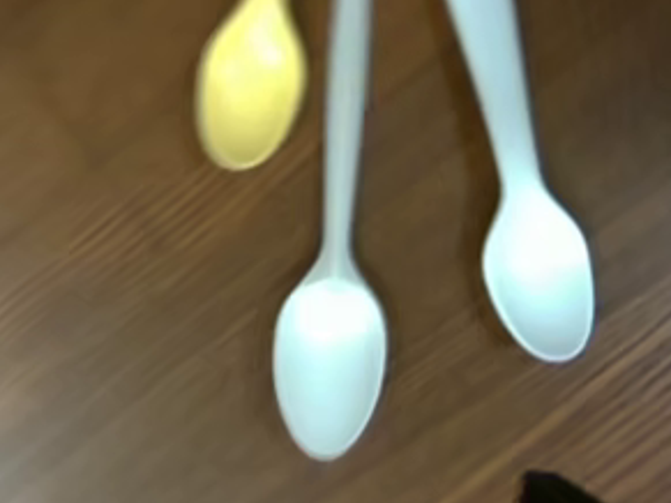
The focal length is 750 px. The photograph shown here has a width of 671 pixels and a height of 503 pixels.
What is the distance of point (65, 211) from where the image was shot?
0.255 m

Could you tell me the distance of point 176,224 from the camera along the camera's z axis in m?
0.258

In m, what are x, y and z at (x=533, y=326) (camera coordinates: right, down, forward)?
(0.064, 0.024, 0.262)

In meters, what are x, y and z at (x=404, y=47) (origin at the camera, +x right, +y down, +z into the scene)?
(0.022, -0.069, 0.257)

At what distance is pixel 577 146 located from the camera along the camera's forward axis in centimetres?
26.3

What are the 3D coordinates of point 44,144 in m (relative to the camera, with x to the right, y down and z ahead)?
(-0.103, -0.038, 0.253)

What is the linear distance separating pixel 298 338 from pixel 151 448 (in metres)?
0.067

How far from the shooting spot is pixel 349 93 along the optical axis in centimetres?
25.7

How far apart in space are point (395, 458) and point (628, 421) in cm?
7.8

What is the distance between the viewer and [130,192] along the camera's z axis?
256 millimetres

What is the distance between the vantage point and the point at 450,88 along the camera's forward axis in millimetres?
259

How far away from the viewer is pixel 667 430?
27.3 centimetres

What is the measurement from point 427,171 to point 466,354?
2.50 inches

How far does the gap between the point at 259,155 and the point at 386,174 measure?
4.4 cm

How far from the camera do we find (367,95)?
25.8 cm

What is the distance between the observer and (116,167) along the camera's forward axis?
0.255 metres

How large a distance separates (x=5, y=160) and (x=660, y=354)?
0.234m

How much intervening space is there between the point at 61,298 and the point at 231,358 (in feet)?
0.213
